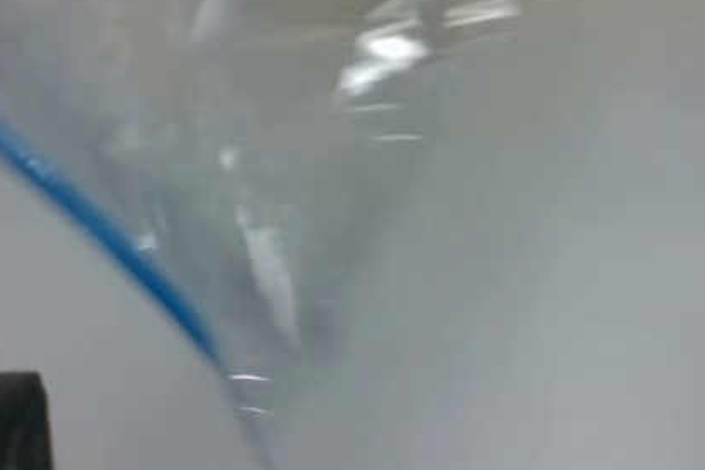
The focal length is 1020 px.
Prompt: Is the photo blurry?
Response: Yes, it is blurry.

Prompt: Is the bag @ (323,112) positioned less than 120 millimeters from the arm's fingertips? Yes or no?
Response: no

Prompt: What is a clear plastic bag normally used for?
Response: It is used for holding and storing things while keeping them visible.

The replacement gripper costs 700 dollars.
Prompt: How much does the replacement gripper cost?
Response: It costs 700 dollars.

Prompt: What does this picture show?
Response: A blurry close-up of clear, shiny plastic with a blue strip along one edge, against a plain pale grey surface, with a dark object in the bottom-left corner.

